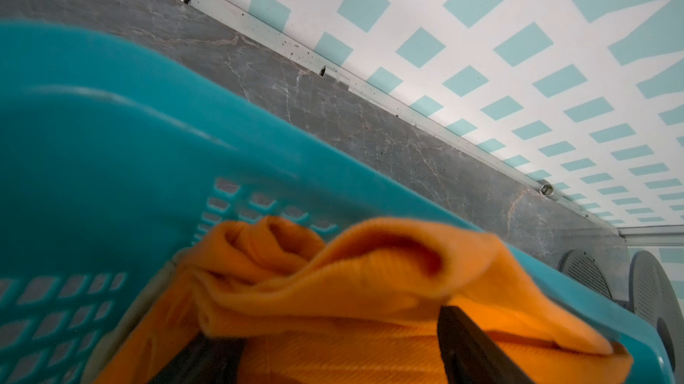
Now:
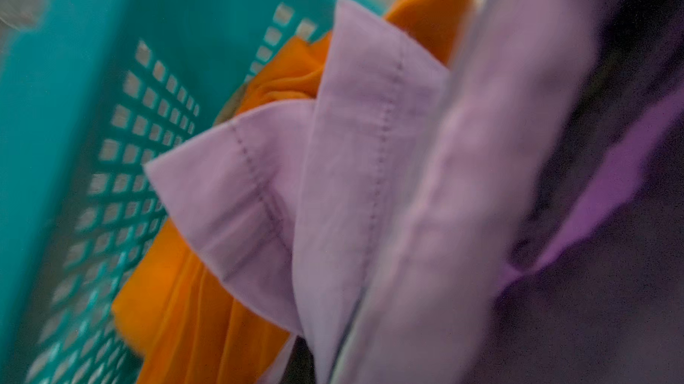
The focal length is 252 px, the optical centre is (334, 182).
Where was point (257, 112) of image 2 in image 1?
moved
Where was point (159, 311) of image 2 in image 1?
out of view
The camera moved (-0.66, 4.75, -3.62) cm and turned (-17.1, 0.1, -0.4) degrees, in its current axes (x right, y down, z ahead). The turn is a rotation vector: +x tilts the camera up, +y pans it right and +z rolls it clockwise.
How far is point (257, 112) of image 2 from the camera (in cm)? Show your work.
In image 1: it moved, so can't triangulate
Depth by eye ~ 7.8 cm
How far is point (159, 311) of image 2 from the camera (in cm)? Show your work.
In image 1: out of view, so can't triangulate
Depth by eye ~ 10.8 cm
